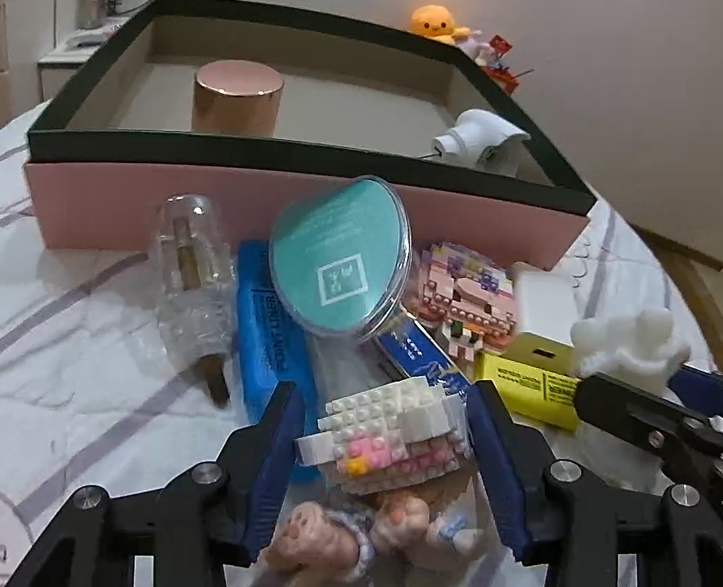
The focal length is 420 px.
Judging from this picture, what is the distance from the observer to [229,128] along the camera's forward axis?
185 mm

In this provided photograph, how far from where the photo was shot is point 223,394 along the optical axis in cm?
13.9

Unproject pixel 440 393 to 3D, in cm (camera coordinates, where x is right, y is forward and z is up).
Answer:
(2.2, 11.3, -2.8)

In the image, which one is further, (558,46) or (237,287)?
(558,46)

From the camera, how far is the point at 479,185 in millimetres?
181

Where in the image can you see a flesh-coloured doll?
(350, 538)

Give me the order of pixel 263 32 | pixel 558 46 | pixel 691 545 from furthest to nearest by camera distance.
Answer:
1. pixel 558 46
2. pixel 263 32
3. pixel 691 545

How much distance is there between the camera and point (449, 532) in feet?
0.31

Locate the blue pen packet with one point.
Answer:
(272, 340)

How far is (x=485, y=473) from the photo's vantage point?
0.300 feet

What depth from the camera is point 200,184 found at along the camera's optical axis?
153mm

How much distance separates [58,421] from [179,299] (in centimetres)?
6.4

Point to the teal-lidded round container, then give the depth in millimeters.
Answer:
(340, 258), 143 millimeters

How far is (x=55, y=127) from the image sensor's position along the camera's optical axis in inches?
5.36

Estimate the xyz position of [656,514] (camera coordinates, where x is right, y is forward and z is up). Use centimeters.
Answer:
(5.8, 6.0, -4.5)

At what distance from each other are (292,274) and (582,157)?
186.0 cm

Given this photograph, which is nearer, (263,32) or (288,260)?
(288,260)

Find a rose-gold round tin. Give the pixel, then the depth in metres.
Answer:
(237, 97), 0.174 metres

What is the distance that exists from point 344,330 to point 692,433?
113 millimetres

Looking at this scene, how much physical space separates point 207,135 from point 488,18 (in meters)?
1.42

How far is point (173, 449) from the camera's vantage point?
0.12 meters
